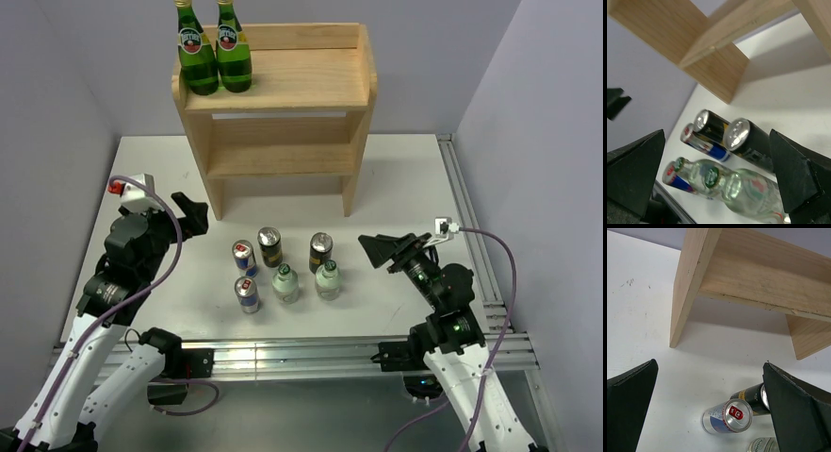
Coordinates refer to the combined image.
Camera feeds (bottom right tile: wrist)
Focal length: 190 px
the blue-silver can at pixel (727, 417) forward distance from tips along the approach axis - 1.8 cm
the blue-silver can at pixel (727, 417) lateral offset relative to the gripper - right by 2.2 cm
